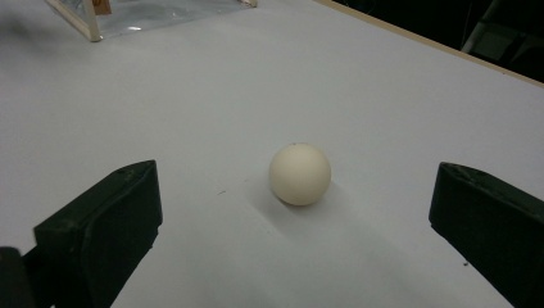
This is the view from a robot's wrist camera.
Measured across, the white ball comes to 0.037 m.
From where the picture was taken, the white ball is about 0.162 m away.
